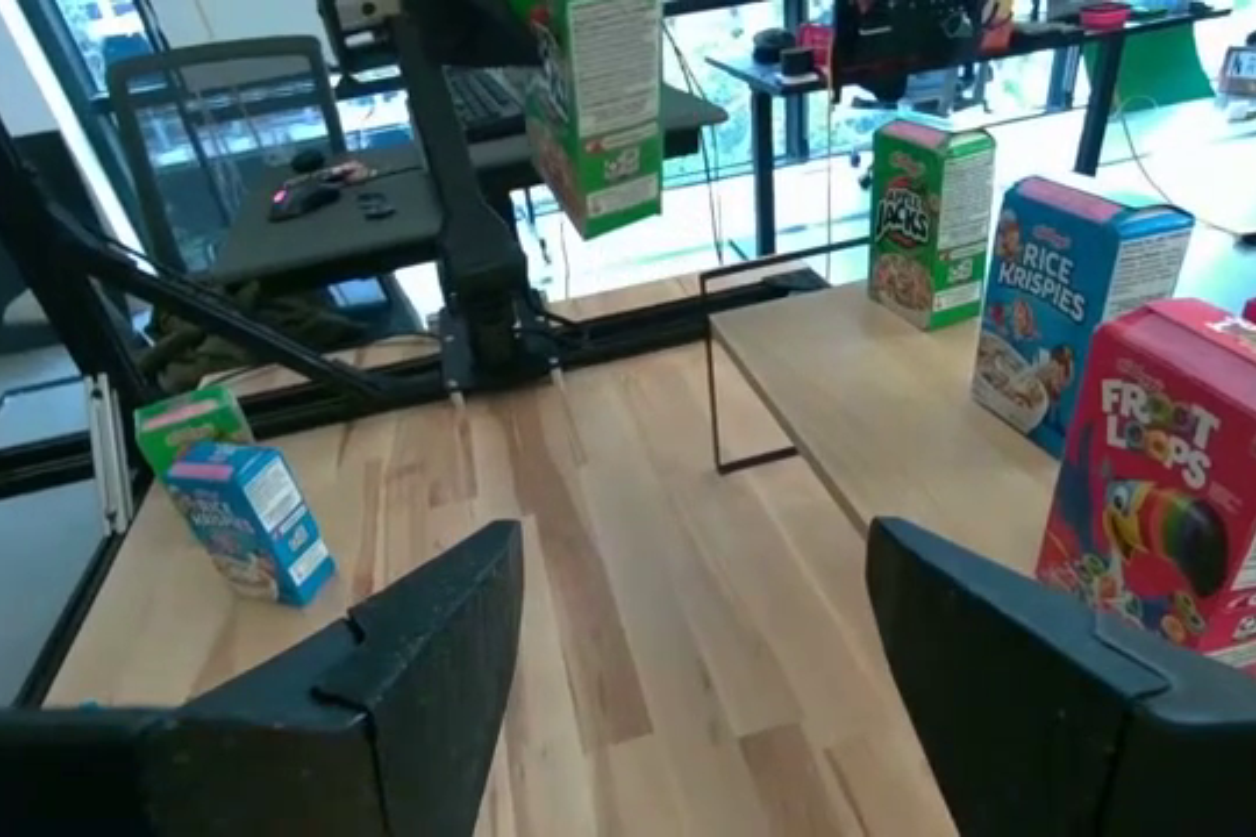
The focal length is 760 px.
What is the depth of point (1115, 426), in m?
0.260
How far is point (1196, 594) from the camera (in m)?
0.240
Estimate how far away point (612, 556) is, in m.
0.579
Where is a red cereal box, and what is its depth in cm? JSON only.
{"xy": [1210, 477], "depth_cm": 22.7}
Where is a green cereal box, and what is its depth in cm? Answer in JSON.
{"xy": [931, 163], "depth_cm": 45.1}
